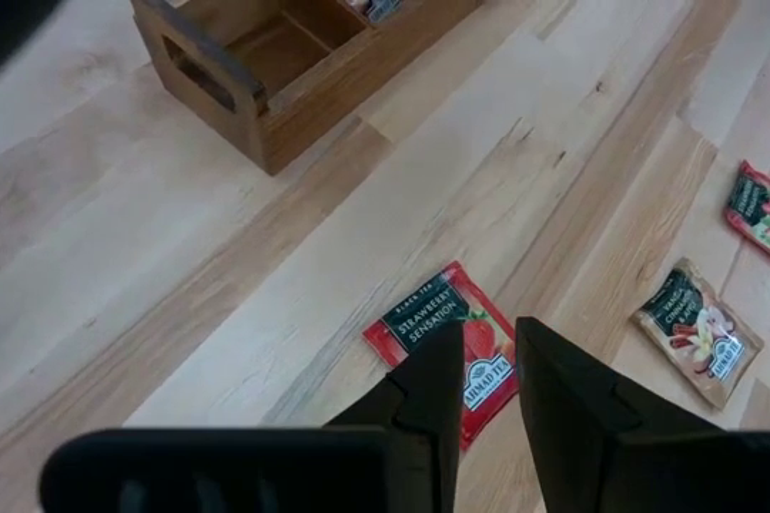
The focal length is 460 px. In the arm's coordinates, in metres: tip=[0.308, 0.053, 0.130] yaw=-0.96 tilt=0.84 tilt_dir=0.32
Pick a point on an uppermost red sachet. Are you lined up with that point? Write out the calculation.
Uppermost red sachet: pixel (478, 338)
Where the gripper would land if lowered vertically: (389, 412)
Gap right in the picture: about 0.044 m
Gap up in the picture: about 0.038 m
Picture right, in the arm's axes = (cos(yaw), sin(yaw)) = (cos(-0.96), sin(-0.96)) = (0.574, -0.819)
Picture up, in the arm's axes = (-sin(yaw), cos(yaw)) = (0.819, 0.574)
Move = gap right * picture right + gap up * picture up = 0.044 * (0.574, -0.819) + 0.038 * (0.819, 0.574) = (0.056, -0.014) m
Target = tip + move = (0.308, 0.053) + (0.056, -0.014) = (0.364, 0.039) m
Distance to move = sqrt(0.056^2 + (-0.014)^2) = 0.058 m
Lined up (within 0.02 m)? 0.058 >= 0.02, so no
